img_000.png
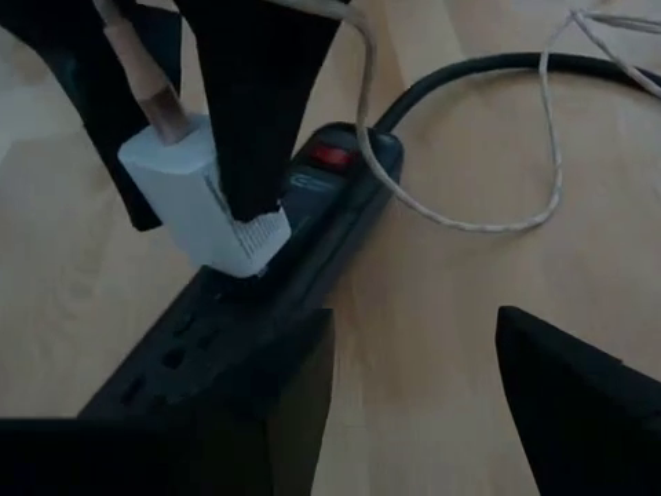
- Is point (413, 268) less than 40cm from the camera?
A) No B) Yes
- B)
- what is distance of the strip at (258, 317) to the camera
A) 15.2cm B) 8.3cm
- A)
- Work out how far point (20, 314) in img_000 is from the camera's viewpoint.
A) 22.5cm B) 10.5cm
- A)
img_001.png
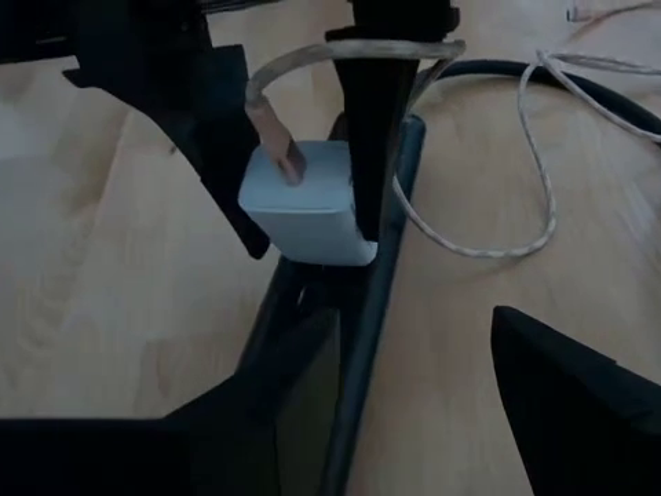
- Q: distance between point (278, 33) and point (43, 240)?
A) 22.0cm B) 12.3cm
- A)
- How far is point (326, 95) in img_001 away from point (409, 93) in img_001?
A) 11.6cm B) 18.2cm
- B)
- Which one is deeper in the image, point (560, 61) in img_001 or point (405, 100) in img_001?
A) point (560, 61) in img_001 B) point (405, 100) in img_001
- A)
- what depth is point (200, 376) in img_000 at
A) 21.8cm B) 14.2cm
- B)
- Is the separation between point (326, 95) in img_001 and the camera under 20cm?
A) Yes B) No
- B)
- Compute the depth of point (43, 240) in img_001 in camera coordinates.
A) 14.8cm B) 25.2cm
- B)
